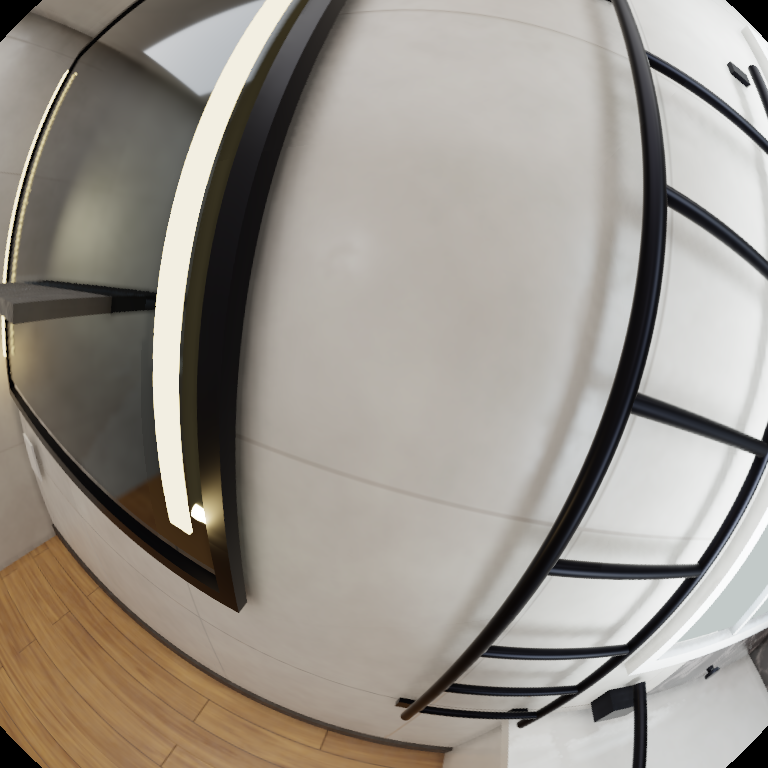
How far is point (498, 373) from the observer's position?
0.882 feet

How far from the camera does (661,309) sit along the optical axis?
21.6cm

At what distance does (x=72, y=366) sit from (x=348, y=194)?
603mm

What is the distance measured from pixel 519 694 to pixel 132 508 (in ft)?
2.521

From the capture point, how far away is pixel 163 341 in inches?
10.63

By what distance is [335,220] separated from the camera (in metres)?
0.270

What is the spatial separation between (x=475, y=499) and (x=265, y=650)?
0.641 meters

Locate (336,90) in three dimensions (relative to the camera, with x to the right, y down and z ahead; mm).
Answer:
(-53, -329, 234)

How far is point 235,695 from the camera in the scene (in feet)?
2.097

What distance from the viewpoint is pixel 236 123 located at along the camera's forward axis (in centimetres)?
23.0

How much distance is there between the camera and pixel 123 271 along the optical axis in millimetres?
303

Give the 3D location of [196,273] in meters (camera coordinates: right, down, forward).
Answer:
(-0.201, -0.119, 0.276)

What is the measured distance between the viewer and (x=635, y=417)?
0.801 feet

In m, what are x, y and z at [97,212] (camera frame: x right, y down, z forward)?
(-0.480, -0.287, 0.301)

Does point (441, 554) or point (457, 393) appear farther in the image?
point (441, 554)

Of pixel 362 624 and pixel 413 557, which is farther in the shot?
pixel 362 624

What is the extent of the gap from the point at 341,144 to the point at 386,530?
42.5cm

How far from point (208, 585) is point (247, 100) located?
2.300 feet

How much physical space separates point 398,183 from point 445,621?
0.545 m

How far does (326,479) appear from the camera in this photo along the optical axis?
0.331 m

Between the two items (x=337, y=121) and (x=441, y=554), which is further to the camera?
(x=441, y=554)
